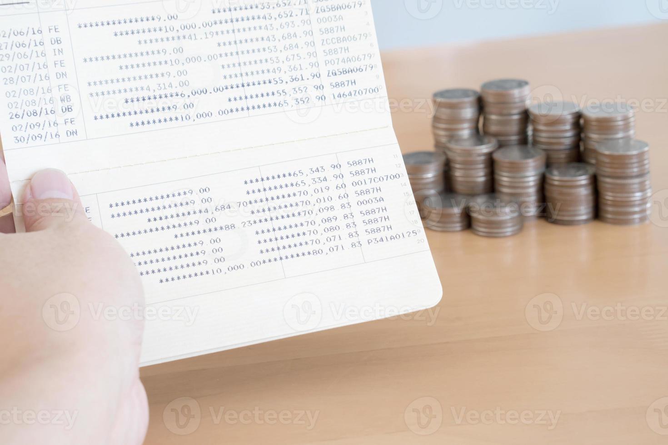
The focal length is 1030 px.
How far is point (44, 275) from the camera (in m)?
0.301
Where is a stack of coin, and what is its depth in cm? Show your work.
Location: (624, 181)
Opposite edges: (621, 139), (626, 224)
Apparent span = sqrt((626 - 621)^2 + (224 - 139)^2) = 85 px
Actual span: about 3.7 cm
Depth = focal length * actual span / apparent span = 1030 * 3.7 / 85 = 44.8 cm
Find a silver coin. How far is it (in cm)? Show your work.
Location: (554, 111)
Opposite edges: (529, 112), (581, 110)
Apparent span = sqrt((581 - 529)^2 + (112 - 110)^2) = 52 px
Actual span: about 2.4 cm
Depth = focal length * actual span / apparent span = 1030 * 2.4 / 52 = 47.5 cm
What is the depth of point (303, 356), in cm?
36.9
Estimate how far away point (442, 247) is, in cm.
44.5
